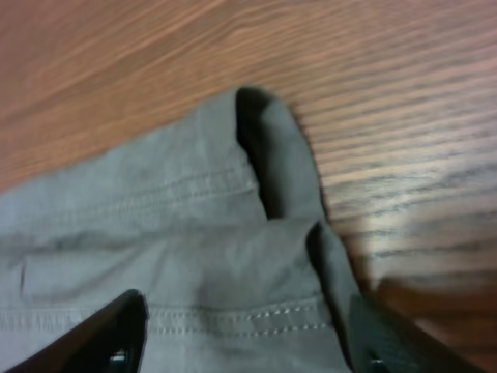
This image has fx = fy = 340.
What lateral offset separates the grey cloth seen at column 181, row 219 from the gripper's fingertips in m? Left 0.031 m
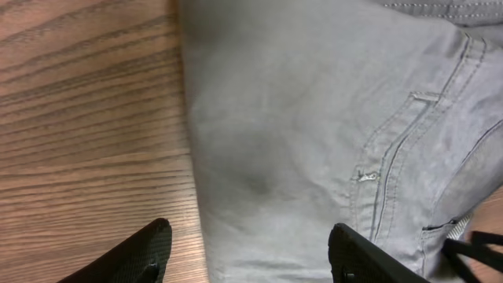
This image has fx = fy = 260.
What lateral offset separates the grey cloth seen at column 344, row 90 from the gripper's fingertips in m? Right 0.067 m
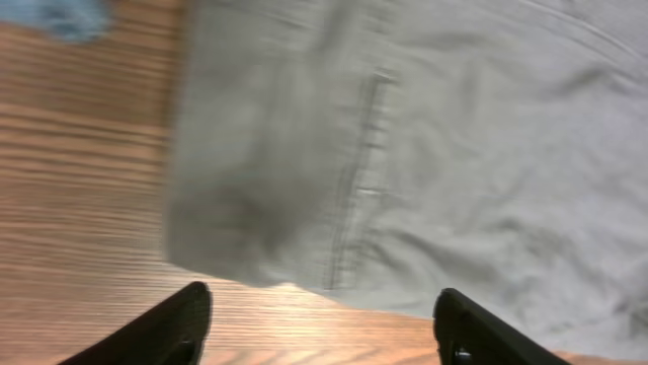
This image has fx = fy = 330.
What lateral offset separates the cloth seen at column 410, row 155 from the gripper's fingertips in m? Right 0.057 m
